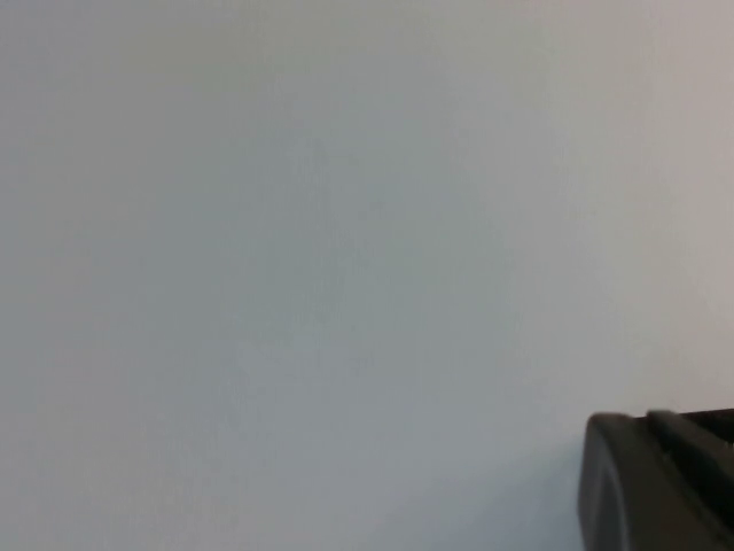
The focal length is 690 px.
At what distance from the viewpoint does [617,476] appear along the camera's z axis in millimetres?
90

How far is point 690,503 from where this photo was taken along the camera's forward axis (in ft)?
0.27

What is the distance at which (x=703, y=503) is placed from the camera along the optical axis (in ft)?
0.27

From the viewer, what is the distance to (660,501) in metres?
0.08

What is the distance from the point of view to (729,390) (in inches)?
4.93

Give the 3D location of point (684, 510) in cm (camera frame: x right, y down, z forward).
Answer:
(3.7, 2.6, 7.9)

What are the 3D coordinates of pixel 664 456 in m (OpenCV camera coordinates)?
(0.041, 0.023, 0.094)

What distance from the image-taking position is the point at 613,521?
0.09m

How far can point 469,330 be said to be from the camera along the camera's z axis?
136mm

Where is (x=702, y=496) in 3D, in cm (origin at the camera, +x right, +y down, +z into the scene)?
(4.1, 2.6, 8.4)

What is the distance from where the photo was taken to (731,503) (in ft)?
0.27

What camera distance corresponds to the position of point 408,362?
0.14 meters
